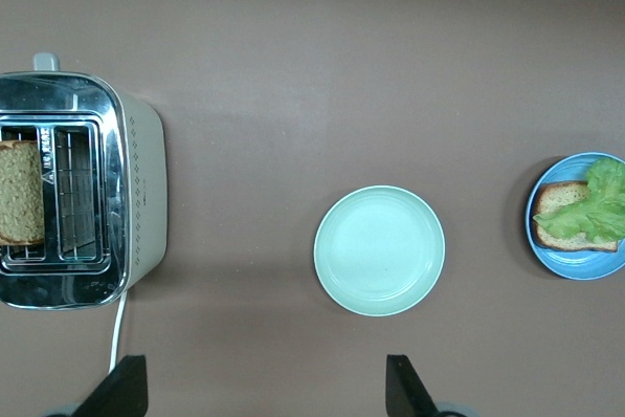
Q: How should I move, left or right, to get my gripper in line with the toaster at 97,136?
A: From what I can see, left.
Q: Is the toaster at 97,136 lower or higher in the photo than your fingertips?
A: In the photo, the toaster at 97,136 appears higher than the fingertips.
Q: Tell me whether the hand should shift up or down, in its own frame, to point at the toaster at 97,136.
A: You'd move up.
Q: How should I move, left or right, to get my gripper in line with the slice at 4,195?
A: From what I can see, left.
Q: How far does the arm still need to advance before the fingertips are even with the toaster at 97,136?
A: It's 25.9 centimeters.
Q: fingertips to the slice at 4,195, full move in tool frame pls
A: The gripper should go 27.0 centimeters left, 5.6 centimeters up and 23.0 centimeters forward.
